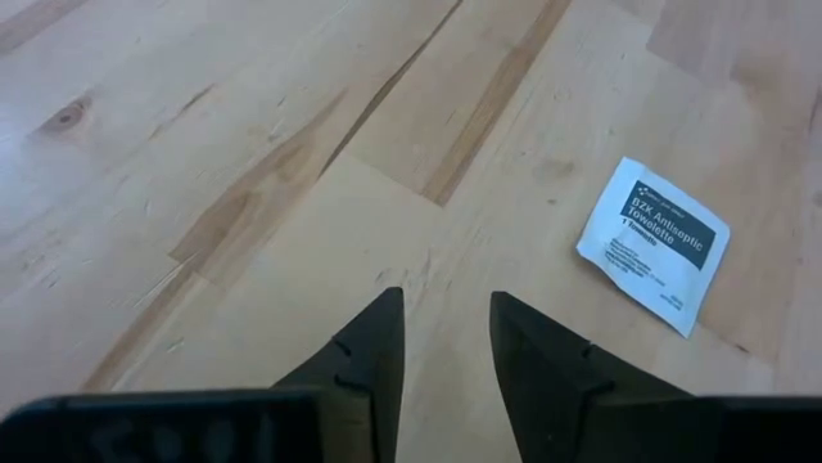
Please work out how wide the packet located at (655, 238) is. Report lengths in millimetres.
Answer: around 51 millimetres
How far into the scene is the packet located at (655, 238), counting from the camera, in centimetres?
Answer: around 15.9 centimetres
